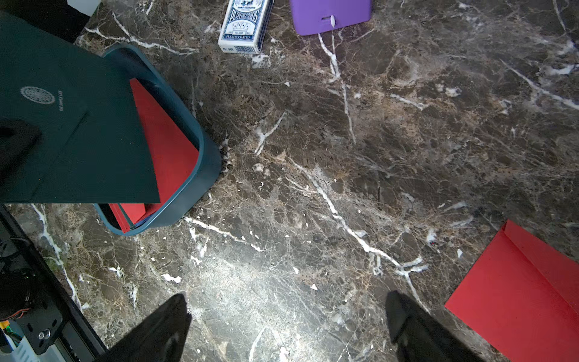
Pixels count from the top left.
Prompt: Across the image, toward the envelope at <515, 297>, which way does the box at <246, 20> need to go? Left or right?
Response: Right

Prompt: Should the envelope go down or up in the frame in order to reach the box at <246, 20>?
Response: Up

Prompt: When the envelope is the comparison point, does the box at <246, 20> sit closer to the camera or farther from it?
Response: Farther

